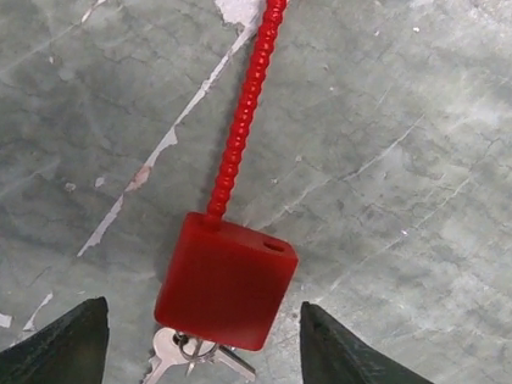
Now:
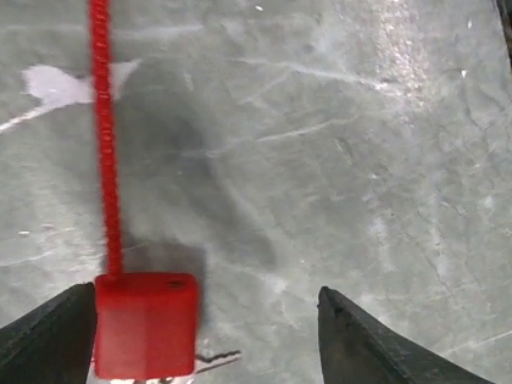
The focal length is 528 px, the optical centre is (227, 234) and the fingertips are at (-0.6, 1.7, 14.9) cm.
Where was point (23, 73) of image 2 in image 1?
[216, 2]
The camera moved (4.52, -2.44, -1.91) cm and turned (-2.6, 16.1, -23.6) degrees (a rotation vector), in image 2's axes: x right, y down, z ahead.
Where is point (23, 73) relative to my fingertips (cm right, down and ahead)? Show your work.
Match in image 1: (216, 2)
Lens distortion: small
With the camera's turn undone = (216, 2) rotated by (2.6, -16.1, 23.6) degrees = (171, -47)
Disparity in x = 171 - 23 = 148 px
Pixels from centre = 171 - 227 = -56 px
Depth = (focal length × move right - pixels from centre × move ahead) / disparity = (528 × 4.52 - (-56) × (-1.91)) / 148 = (2386.56 - 106.96) / 148 = 2279.6 / 148 = 15.4 cm
Right of the camera = (x - centre x) × depth / focal length = (23 - 227) × 15.4 / 528 = -6.0 cm
Down from the camera = (y - centre y) × depth / focal length = (73 - 234) × 15.4 / 528 = -4.7 cm
Offset = (right, down, depth) - fingertips = (-6.0, -4.7, 15.4) - (-0.6, 1.7, 14.9) = (-5.4, -6.4, 0.5) cm
Between the fingers? no
